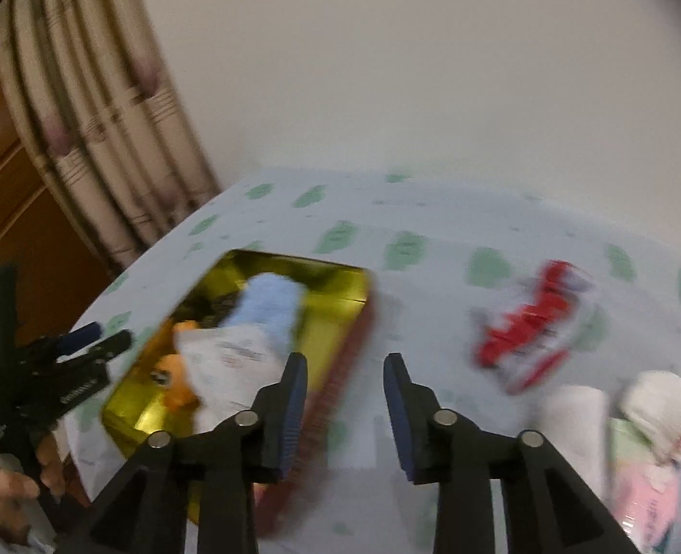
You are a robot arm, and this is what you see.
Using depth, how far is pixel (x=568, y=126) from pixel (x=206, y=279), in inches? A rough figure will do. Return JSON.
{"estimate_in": 18}

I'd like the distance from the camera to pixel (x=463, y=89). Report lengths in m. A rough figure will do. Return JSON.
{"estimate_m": 0.30}

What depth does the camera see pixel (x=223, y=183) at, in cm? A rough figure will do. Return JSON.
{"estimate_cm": 81}

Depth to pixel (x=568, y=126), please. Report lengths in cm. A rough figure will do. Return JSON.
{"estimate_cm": 25}

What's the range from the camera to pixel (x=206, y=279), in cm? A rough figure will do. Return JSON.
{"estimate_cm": 30}

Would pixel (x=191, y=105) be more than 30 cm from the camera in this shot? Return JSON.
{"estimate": true}

